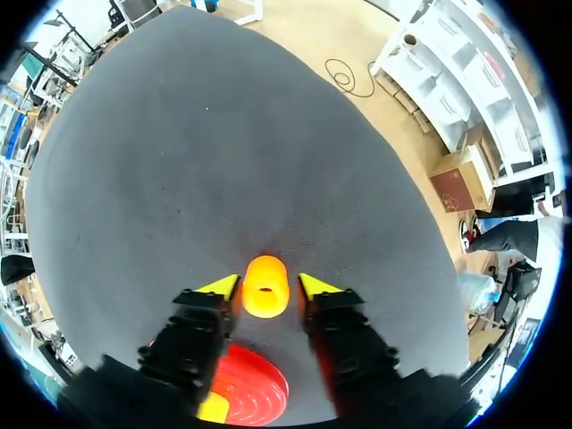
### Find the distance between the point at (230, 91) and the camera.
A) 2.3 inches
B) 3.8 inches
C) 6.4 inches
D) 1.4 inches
C

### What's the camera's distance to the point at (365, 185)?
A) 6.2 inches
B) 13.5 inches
A

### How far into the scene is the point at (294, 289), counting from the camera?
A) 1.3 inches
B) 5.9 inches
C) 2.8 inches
B

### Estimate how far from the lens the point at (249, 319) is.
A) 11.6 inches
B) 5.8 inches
B

